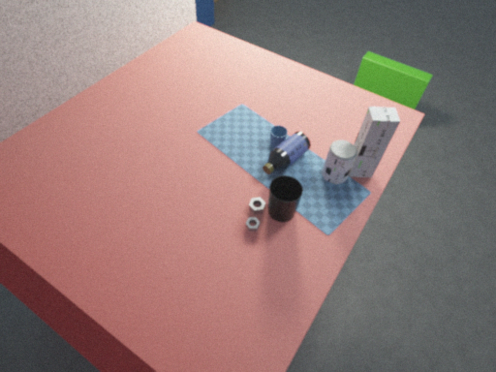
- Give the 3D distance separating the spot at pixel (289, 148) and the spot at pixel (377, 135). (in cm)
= 23.5
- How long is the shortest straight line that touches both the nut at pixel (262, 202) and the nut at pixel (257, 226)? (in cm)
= 2.0
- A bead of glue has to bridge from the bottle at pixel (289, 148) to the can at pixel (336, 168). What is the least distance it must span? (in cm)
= 6.4
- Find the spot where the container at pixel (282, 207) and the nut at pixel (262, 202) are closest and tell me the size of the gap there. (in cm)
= 0.8
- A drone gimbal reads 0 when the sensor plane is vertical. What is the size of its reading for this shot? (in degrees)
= 52
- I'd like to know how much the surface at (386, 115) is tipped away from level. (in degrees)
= 1
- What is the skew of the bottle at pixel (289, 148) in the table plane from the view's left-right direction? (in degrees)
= 47
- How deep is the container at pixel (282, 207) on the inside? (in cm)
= 9.3
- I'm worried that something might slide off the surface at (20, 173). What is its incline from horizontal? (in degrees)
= 0
